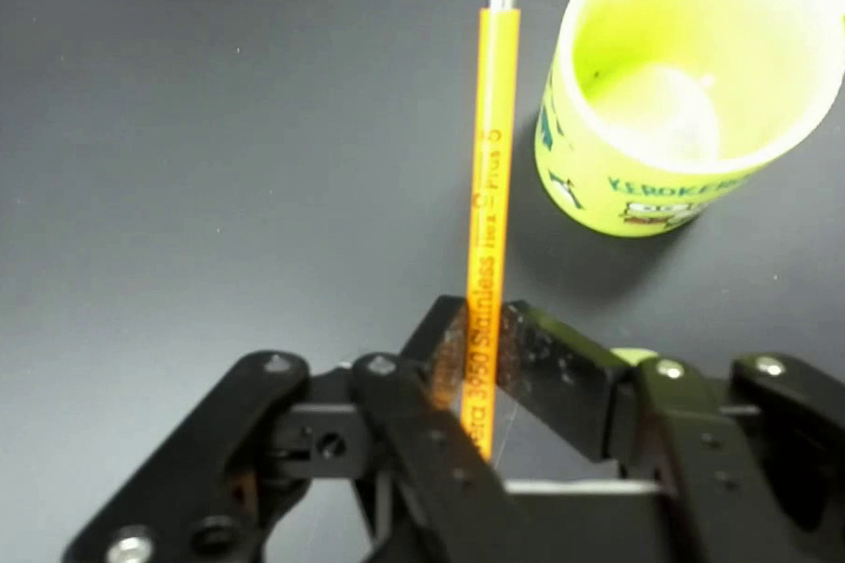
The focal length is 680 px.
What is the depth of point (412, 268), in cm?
31.5
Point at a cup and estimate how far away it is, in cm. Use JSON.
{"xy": [706, 26], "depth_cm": 26.1}
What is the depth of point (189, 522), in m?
0.09
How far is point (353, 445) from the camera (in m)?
0.12
